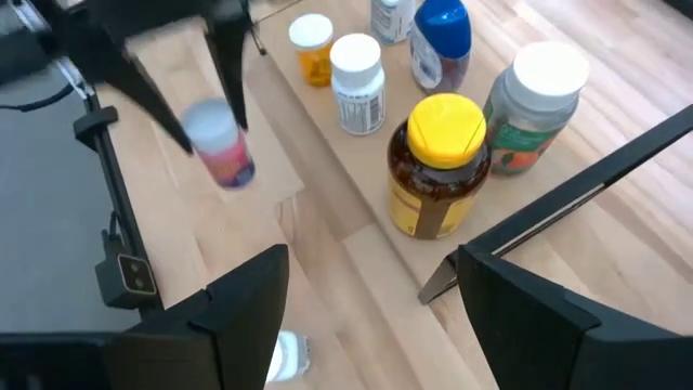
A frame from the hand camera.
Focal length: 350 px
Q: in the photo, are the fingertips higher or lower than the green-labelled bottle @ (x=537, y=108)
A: lower
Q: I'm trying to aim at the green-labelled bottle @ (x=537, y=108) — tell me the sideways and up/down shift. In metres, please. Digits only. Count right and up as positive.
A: 0.127, 0.028
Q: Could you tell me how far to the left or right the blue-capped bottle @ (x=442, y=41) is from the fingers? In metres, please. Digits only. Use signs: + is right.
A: 0.076
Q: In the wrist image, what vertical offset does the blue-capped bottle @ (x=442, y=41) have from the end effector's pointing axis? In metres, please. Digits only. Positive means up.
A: 0.077
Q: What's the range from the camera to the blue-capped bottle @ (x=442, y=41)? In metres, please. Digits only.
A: 0.314
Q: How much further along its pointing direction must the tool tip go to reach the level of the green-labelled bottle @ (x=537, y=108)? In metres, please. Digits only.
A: 0.162
